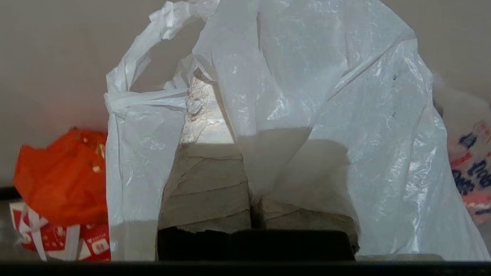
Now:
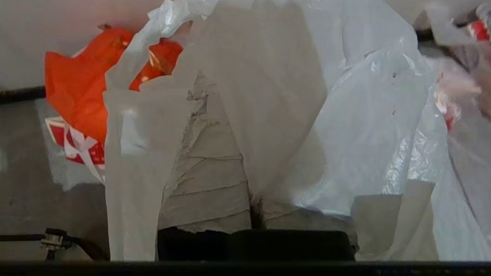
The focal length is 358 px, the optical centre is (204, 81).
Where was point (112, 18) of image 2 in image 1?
[76, 123]
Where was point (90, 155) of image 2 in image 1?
[42, 238]
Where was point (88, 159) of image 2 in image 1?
[39, 242]
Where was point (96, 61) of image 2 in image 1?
[58, 152]
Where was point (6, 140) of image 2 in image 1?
out of view
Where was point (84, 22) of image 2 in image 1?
[58, 125]
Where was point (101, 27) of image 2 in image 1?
[71, 129]
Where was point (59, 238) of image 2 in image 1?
out of view
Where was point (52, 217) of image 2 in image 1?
out of view
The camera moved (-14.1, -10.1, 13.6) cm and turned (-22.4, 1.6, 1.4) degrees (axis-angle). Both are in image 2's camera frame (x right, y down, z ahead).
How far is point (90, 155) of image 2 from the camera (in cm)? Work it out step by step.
Same point in image 1: (42, 238)
Lens distortion: small
Corrected for the turn = (42, 238) rotated by (22.4, -1.6, -1.4) degrees = (46, 94)
Shift in y = 94 - 155 = -61 px
Pixels from centre = 94 - 81 = 13 px
Depth = (focal length * move down - pixels from centre * move ahead) / shift = (358 * (-10.1) - 13 * 13.6) / (-61) = (-3615.8 - 176.8) / (-61) = -3792.6 / (-61) = 62.2 cm
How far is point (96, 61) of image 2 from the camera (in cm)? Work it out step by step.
Same point in image 1: (58, 152)
Lens distortion: small
Corrected for the turn = (58, 152) rotated by (22.4, -1.6, -1.4) degrees = (46, 14)
Shift in x = 46 - 96 = -50 px
Pixels from centre = 46 - 204 = -158 px
Depth = (focal length * move right - pixels from centre * move ahead) / shift = (358 * (-14.1) - (-158) * 13.6) / (-50) = (-5047.8 - (-2148.8)) / (-50) = -2899 / (-50) = 58.0 cm
